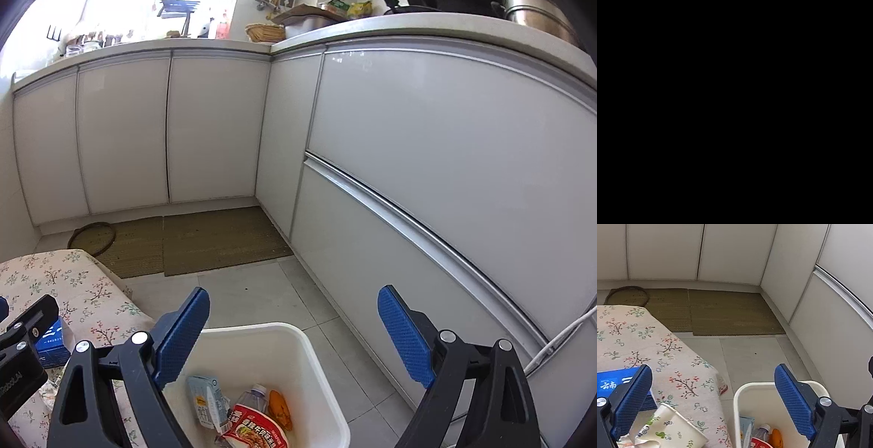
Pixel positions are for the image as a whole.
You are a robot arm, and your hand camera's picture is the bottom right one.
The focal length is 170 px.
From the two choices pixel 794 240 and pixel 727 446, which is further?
pixel 794 240

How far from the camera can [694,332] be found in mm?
753

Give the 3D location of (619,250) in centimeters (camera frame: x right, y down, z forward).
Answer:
(-58.4, -43.4, 65.8)

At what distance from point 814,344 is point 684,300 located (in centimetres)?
69.1

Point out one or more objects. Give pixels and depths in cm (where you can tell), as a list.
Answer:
- blue box (607, 385): 20.3 cm
- round tray (628, 295): 81.6 cm
- white bin (738, 404)
- crushed paper cup (672, 438): 19.2 cm

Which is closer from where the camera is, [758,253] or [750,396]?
[750,396]

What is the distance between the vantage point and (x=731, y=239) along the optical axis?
808 mm

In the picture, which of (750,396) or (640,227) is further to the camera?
(640,227)

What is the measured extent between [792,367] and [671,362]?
1.892 ft

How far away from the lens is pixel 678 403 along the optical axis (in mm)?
261

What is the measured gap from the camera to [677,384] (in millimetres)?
286

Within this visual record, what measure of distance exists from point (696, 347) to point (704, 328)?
12.0 cm

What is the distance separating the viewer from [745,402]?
13.55 inches

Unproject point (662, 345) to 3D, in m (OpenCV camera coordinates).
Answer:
(-0.154, 0.022, 0.351)

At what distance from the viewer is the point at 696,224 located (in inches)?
27.59

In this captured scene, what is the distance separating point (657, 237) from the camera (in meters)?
0.687

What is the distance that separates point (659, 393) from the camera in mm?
264

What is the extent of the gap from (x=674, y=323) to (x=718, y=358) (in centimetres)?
27.1
